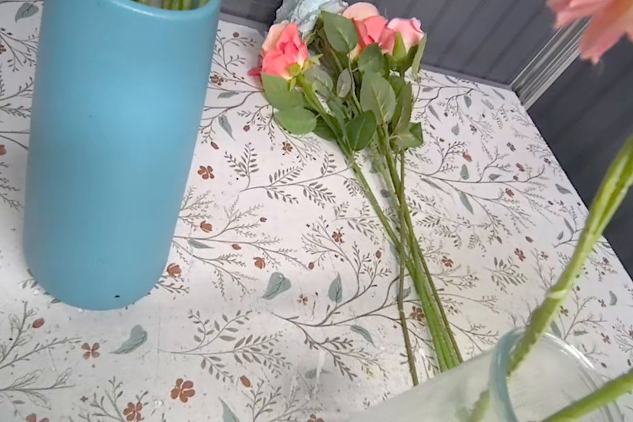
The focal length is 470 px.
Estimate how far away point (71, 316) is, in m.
0.33
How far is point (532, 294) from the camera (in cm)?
55.9
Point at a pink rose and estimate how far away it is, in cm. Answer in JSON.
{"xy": [283, 49], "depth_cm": 53.8}
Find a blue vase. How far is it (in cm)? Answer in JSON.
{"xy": [123, 55], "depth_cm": 19.9}
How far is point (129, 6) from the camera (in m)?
0.19
